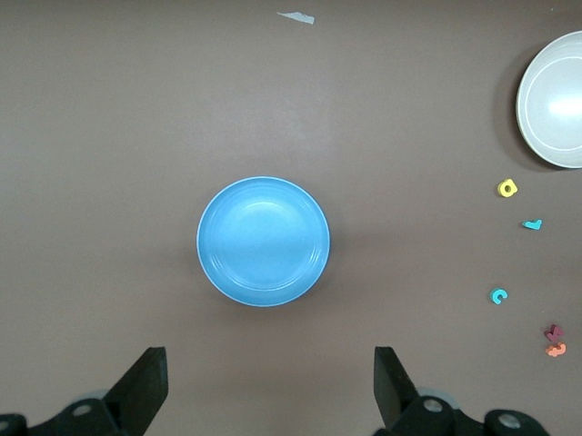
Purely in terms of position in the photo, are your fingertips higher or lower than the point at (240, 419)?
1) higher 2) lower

1

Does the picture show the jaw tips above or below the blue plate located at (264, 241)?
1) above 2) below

2

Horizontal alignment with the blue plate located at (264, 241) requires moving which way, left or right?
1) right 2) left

2

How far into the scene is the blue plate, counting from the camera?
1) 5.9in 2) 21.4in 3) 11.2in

2

